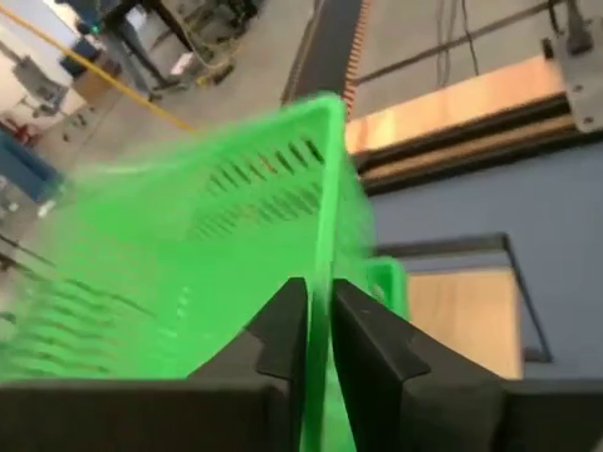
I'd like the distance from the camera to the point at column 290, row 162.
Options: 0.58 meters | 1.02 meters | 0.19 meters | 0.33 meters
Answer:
0.19 meters
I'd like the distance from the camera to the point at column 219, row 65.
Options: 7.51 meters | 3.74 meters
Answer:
3.74 meters
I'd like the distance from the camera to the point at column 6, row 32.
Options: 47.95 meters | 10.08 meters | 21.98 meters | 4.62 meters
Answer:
4.62 meters
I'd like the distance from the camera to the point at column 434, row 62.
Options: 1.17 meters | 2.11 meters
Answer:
2.11 meters
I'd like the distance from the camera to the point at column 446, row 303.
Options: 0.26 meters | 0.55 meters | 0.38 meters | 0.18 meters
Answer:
0.26 meters
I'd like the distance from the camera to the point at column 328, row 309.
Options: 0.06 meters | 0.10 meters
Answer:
0.10 meters
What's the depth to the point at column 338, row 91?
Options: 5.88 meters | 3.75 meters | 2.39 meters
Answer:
2.39 meters
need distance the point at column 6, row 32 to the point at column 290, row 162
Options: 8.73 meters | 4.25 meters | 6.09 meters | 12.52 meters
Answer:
6.09 meters
